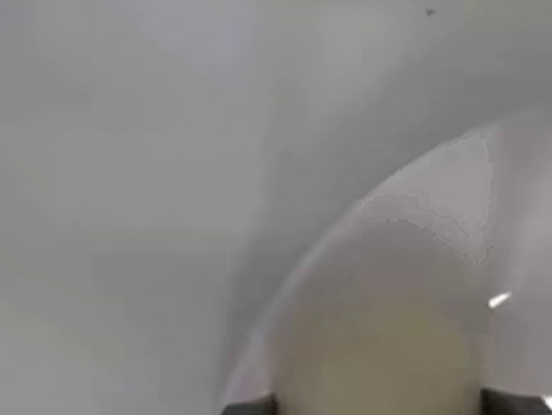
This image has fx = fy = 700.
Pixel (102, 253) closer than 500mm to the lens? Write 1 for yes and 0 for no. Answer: 1
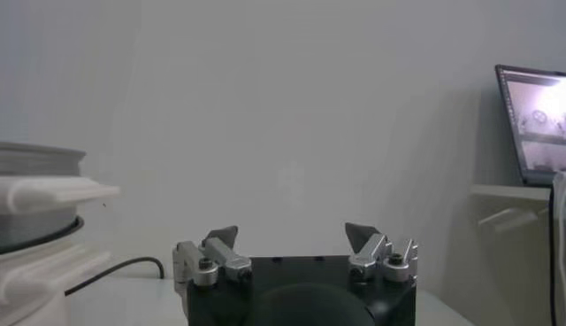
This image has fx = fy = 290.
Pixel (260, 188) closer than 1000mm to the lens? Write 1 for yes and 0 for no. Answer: 1
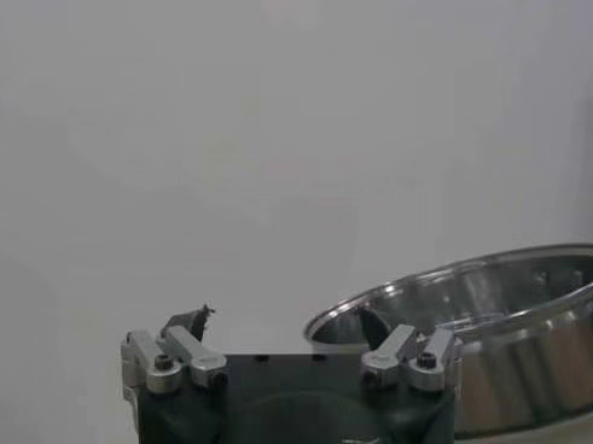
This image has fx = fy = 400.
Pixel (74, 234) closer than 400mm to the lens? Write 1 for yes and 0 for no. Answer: 0
